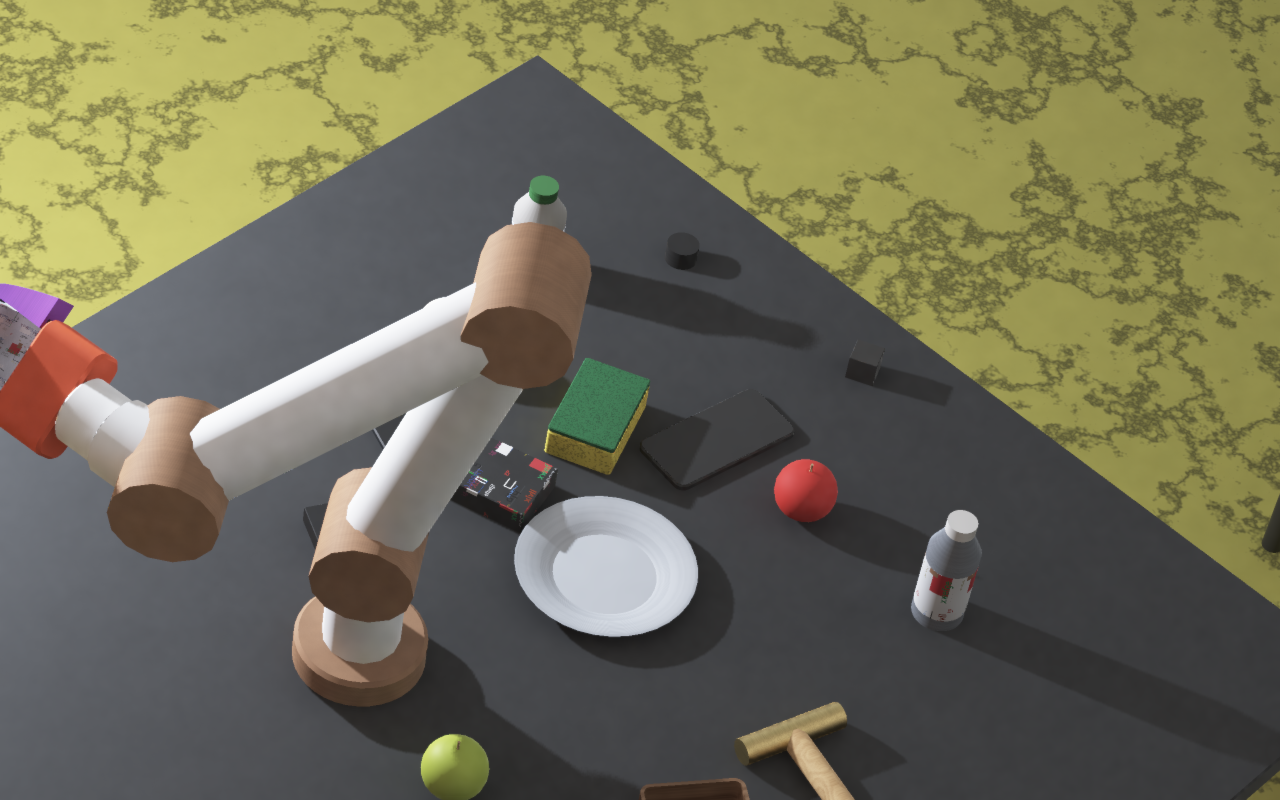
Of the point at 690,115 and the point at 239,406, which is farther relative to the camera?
the point at 690,115

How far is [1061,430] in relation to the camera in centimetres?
503.2

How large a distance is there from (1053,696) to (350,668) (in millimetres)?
687

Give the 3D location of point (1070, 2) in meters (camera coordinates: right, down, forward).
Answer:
(0.649, -0.599, 5.659)

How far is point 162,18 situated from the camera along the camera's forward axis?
536.9 centimetres

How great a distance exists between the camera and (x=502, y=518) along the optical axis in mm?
3702

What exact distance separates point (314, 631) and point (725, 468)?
49.1 centimetres

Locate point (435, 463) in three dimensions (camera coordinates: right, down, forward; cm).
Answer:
(-18.0, 5.6, 330.9)

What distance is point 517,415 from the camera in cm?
381.3

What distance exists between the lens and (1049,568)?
376.3 cm

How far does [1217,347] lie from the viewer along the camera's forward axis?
17.002 ft

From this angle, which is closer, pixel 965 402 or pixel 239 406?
pixel 239 406

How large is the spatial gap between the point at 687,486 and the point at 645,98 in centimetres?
170.0

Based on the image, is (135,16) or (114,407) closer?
(114,407)

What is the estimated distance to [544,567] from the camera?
3667 mm

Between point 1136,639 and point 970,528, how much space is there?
0.234 meters

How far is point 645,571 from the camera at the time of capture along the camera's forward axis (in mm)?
3685
